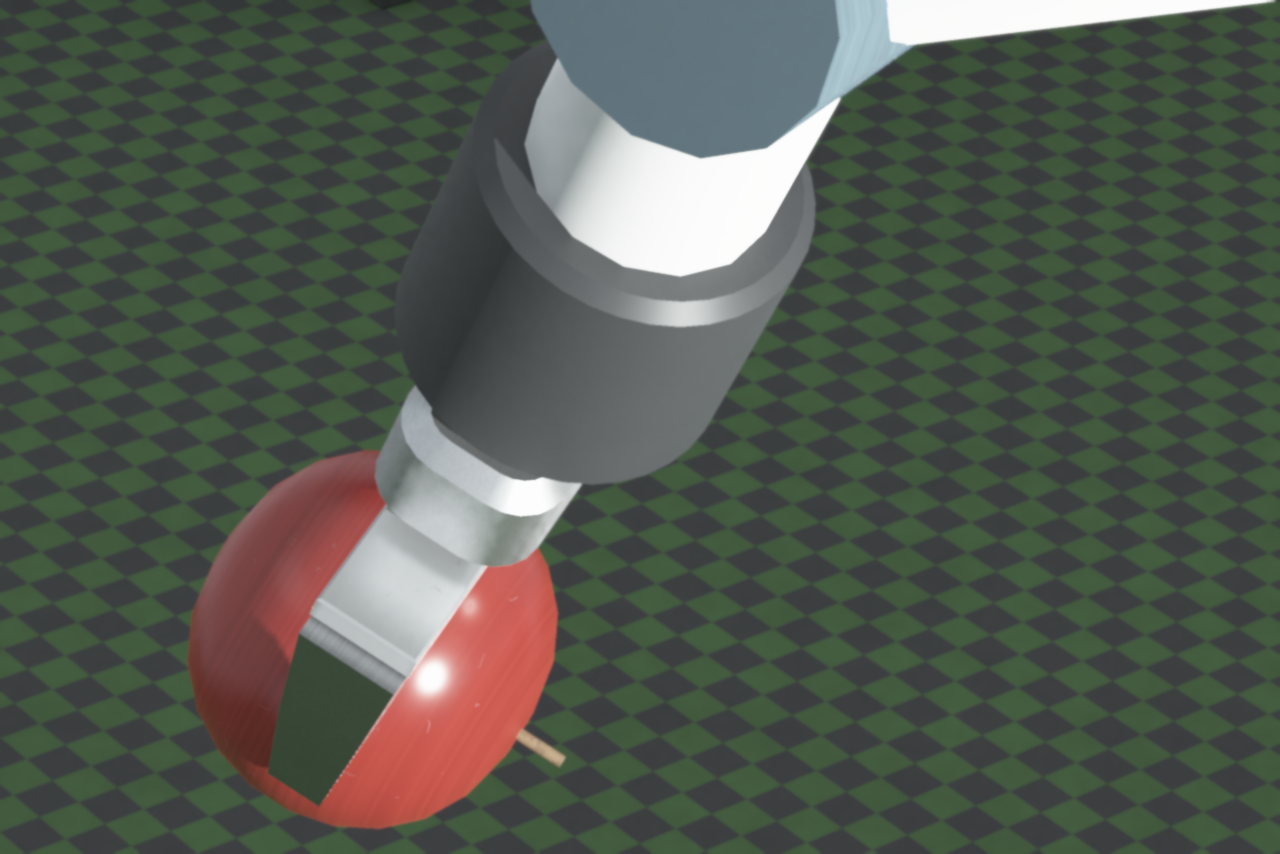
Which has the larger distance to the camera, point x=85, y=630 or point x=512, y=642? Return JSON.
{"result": "point x=85, y=630"}
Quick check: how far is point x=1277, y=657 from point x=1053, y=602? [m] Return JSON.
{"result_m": 0.14}
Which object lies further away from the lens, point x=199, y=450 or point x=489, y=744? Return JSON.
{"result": "point x=199, y=450"}
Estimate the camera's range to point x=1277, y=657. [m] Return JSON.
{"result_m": 3.14}
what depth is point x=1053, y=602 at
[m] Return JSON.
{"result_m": 3.18}
